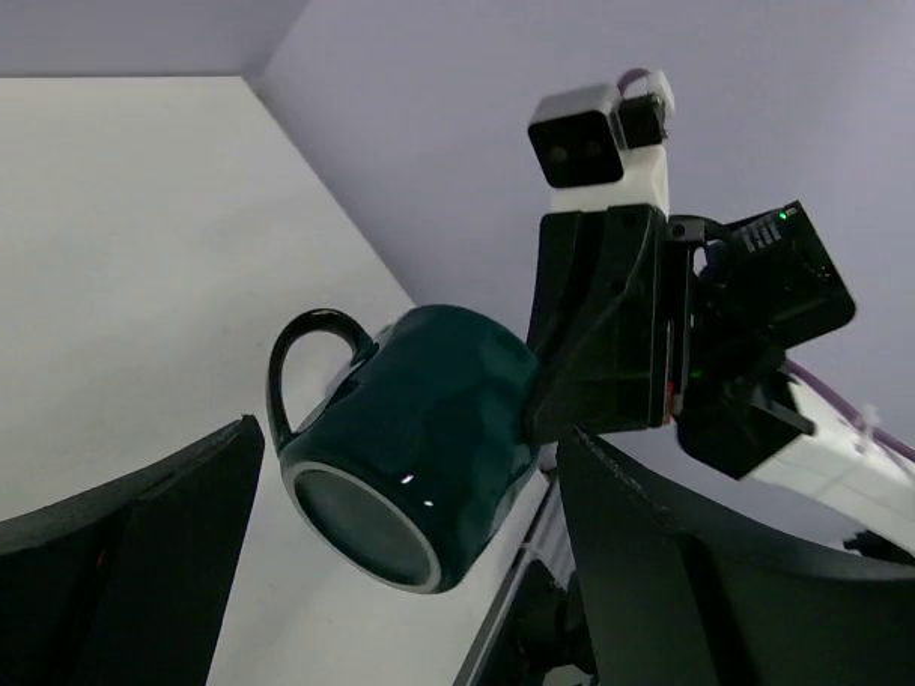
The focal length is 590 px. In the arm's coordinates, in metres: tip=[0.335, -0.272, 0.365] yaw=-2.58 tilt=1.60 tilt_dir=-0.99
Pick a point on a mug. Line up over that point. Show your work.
Mug: at (408, 467)
Going straight down, the gripper lands at: (33, 685)
Gap right in the picture ≈ 0.024 m
Gap up in the picture ≈ 0.014 m
Picture right, in the arm's axes = (cos(yaw), sin(yaw)) = (cos(-2.58), sin(-2.58)) = (-0.846, -0.533)
Picture up, in the arm's axes = (-sin(yaw), cos(yaw)) = (0.533, -0.846)
Move = gap right × picture right + gap up × picture up = 0.024 × (-0.846, -0.533) + 0.014 × (0.533, -0.846) = (-0.013, -0.025) m
New position = tip + move = (0.335, -0.272) + (-0.013, -0.025) = (0.322, -0.297) m
Distance to move = √((-0.013)² + (-0.025)²) = 0.028 m
Lined up before the move (within 0.02 m)? 0.028 ≥ 0.02, so no
